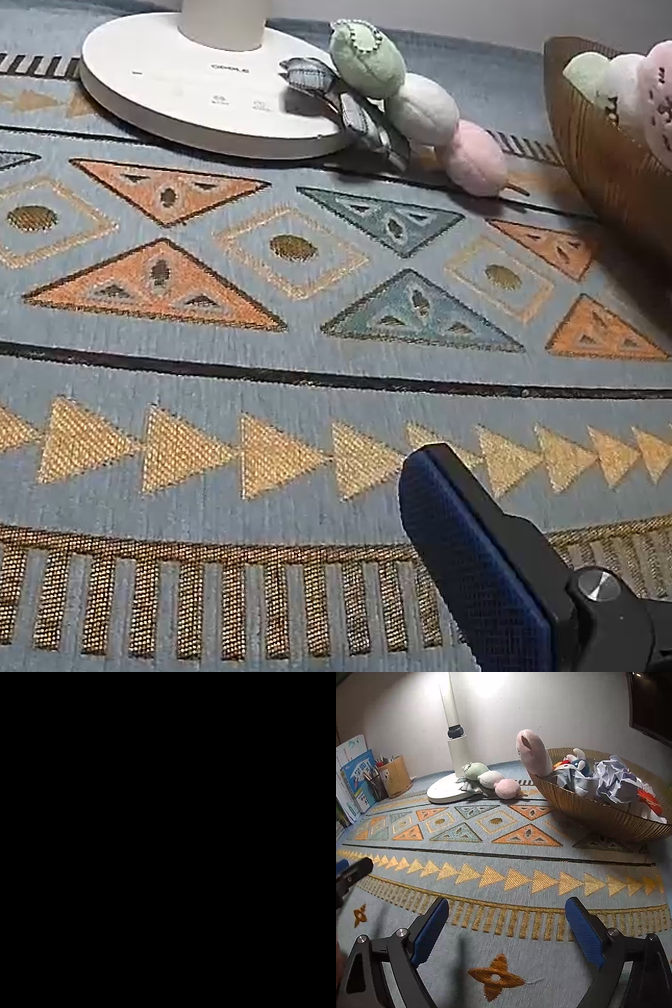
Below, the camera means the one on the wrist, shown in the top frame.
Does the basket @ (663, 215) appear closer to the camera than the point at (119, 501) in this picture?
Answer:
No.
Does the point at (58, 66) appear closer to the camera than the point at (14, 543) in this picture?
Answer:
No.
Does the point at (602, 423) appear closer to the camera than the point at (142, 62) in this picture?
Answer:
Yes.
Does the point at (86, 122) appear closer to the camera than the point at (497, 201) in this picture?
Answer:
Yes.
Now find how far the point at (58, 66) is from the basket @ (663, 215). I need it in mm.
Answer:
About 317 millimeters.
